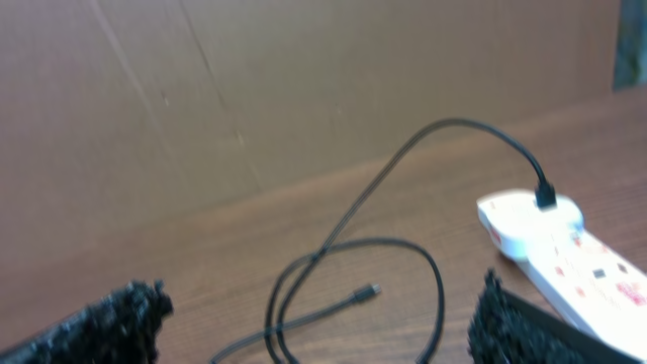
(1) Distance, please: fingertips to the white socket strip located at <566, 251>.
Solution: About 27.6 cm.
